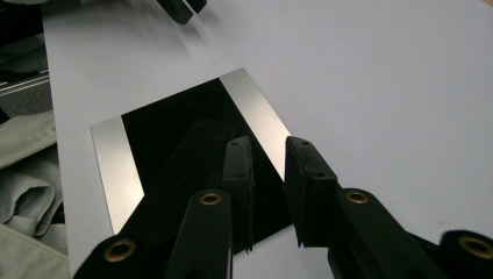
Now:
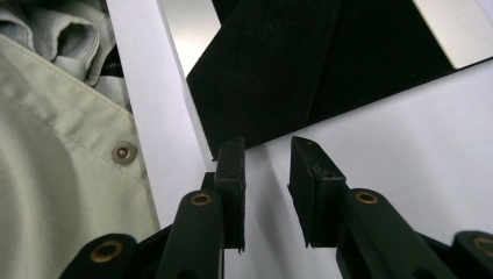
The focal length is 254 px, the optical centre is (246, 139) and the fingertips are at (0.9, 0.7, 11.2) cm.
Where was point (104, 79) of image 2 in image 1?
[53, 227]
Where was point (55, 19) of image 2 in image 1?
[17, 183]
